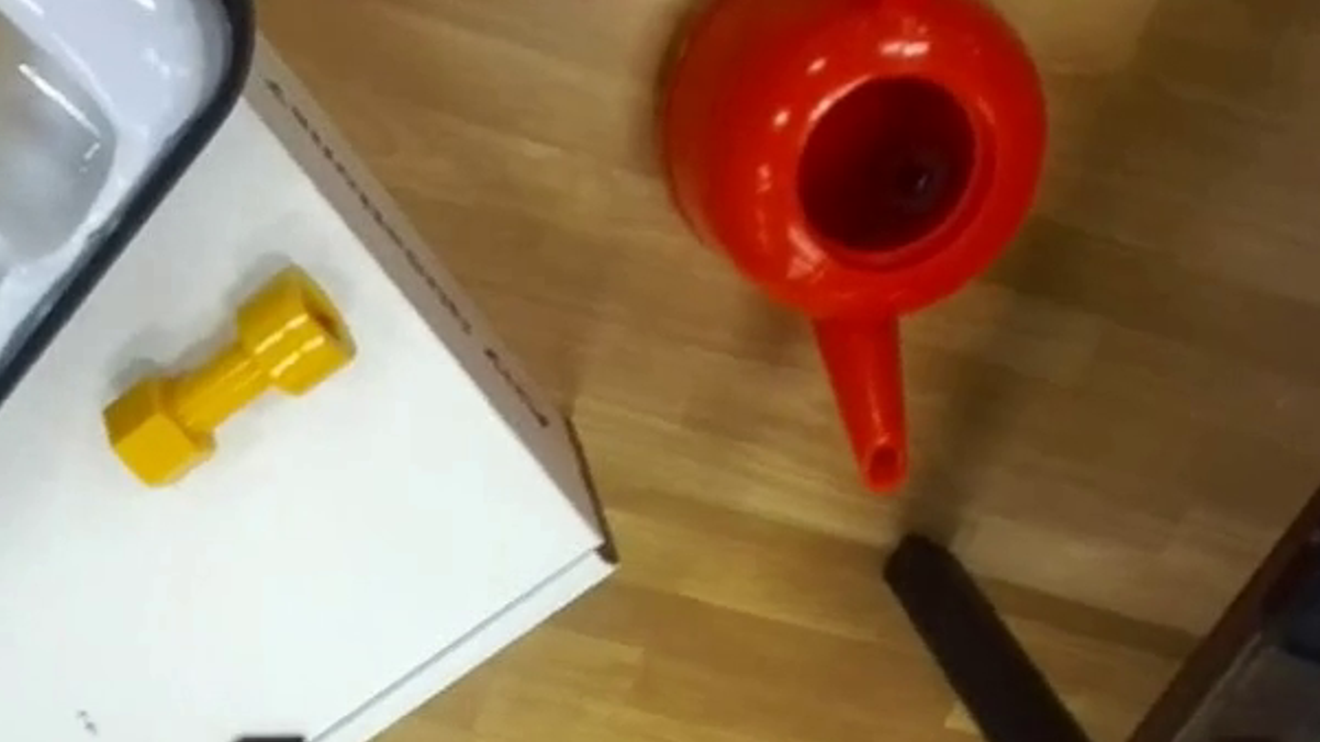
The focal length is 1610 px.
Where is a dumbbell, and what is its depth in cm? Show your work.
Position in the image: (291, 347)
Opposite edges: (123, 461), (330, 306)
Span in pixels = √((330 − 123)² + (461 − 306)²) = 259 px
Actual span ≈ 7.1 cm
Distance from the camera = focal length × actual span / span in pixels = 1610 × 7.1 / 259 = 44.1 cm
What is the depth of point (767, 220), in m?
0.471
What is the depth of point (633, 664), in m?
0.635
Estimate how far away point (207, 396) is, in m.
0.433
